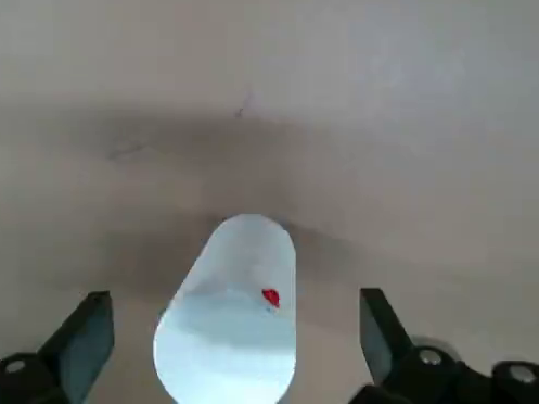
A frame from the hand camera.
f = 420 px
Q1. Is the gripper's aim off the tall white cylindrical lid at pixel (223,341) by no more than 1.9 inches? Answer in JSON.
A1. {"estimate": true}

